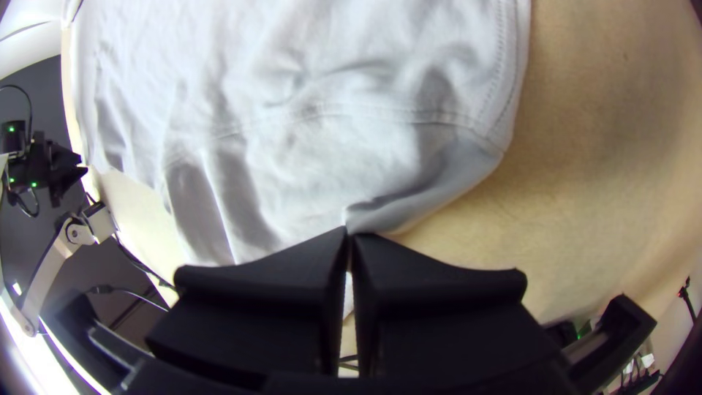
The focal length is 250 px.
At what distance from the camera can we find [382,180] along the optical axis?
10.0 centimetres

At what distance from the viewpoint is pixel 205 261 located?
0.151 m

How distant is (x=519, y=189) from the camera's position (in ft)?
0.304

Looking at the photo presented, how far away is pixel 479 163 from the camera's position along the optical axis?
3.44 inches

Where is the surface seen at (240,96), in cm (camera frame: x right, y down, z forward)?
(-5.3, -3.4, 10.9)

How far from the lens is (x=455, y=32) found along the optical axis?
75 mm

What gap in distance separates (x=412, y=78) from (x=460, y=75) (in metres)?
0.018

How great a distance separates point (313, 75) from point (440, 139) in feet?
0.183

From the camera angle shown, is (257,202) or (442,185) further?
(257,202)

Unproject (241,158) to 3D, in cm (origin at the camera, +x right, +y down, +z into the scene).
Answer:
(-5.5, -0.4, 12.0)

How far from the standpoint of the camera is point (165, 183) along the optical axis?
14.2 cm

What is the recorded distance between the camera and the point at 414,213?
101mm

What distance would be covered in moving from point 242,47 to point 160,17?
8.5 centimetres

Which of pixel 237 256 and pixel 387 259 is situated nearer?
pixel 387 259

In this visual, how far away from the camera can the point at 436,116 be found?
0.284 ft

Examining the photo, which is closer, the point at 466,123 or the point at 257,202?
the point at 466,123

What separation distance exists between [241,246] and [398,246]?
0.106 meters

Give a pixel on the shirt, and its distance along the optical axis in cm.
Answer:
(321, 162), 10.7 cm
